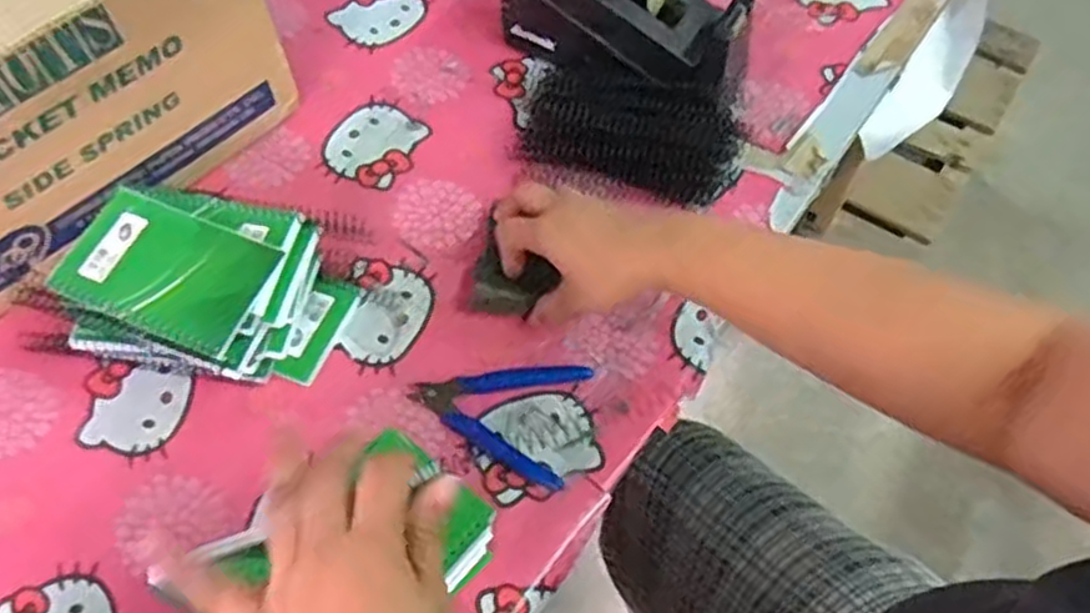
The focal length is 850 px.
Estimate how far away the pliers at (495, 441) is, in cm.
57.9
